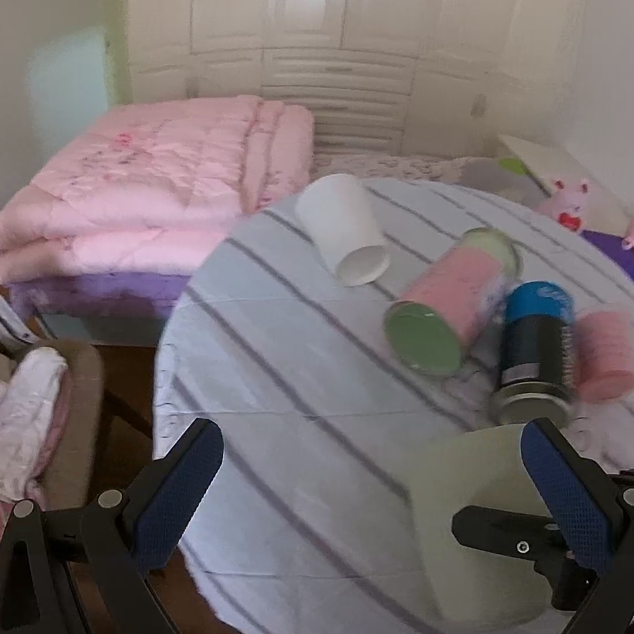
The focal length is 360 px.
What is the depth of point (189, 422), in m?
0.213
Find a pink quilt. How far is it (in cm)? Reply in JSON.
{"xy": [148, 189], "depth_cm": 66.7}
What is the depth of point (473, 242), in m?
0.288
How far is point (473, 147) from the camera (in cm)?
189.6
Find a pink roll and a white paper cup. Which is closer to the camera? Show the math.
Pink roll: pixel (606, 374), depth ≈ 23.7 cm
White paper cup: pixel (333, 208), depth ≈ 30.1 cm
Comparison: 23.7 < 30.1
Closer: pink roll
